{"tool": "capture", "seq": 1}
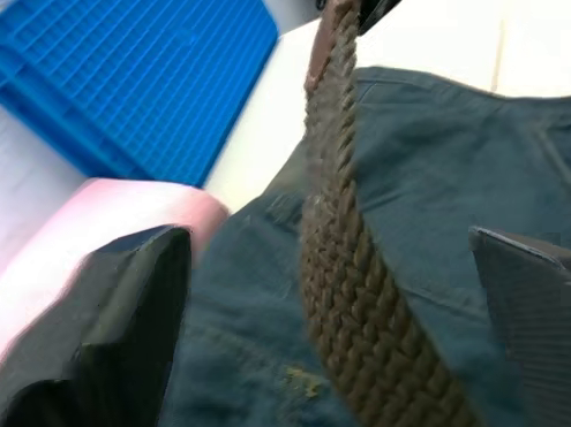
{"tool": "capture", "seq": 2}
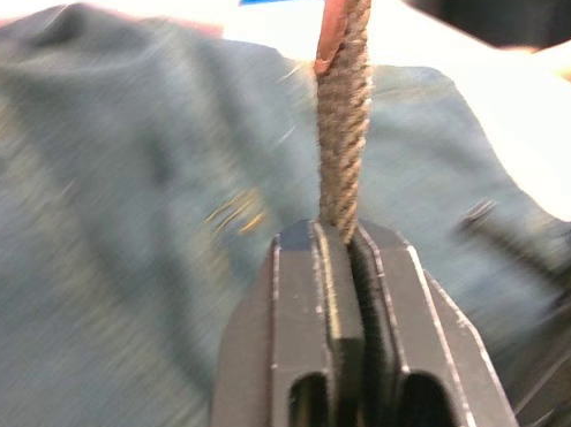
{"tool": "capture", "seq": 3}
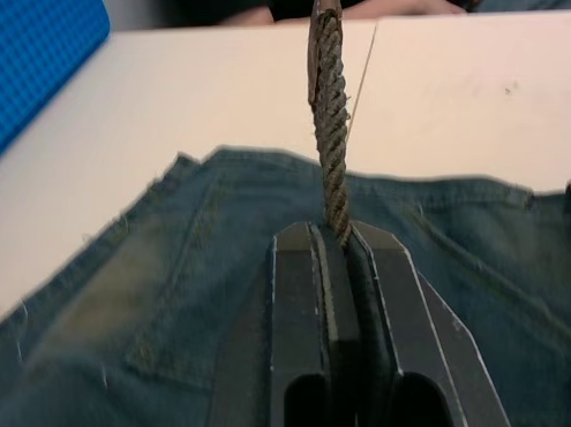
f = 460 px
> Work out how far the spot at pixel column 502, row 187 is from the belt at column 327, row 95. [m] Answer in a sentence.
It's about 0.193 metres.
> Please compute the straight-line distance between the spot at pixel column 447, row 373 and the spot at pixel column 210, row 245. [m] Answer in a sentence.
My estimate is 0.235 metres.
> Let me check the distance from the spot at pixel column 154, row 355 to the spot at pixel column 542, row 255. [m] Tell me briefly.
roughly 0.202 metres
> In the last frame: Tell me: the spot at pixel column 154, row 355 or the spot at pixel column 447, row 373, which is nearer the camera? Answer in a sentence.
The spot at pixel column 447, row 373 is closest.
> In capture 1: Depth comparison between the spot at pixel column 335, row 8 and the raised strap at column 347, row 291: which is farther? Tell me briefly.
The spot at pixel column 335, row 8.
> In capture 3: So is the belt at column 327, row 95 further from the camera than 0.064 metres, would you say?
yep
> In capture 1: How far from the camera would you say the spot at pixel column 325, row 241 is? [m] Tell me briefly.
Around 0.087 metres.
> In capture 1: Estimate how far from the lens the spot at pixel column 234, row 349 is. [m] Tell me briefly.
Roughly 0.258 metres.
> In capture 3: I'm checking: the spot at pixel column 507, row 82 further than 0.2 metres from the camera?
yep
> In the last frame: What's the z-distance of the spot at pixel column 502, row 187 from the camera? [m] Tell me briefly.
About 0.247 metres from the camera.
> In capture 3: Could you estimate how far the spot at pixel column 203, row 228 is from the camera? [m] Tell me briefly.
Roughly 0.291 metres.
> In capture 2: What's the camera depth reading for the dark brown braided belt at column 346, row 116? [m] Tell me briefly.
Roughly 0.083 metres from the viewpoint.
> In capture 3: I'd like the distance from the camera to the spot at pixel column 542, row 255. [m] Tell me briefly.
0.215 metres or so.
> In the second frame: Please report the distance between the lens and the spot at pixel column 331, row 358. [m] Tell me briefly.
About 0.059 metres.
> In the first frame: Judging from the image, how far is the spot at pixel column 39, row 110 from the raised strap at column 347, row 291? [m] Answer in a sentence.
That's roughly 0.440 metres.
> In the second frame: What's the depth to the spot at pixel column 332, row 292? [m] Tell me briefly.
Around 0.066 metres.
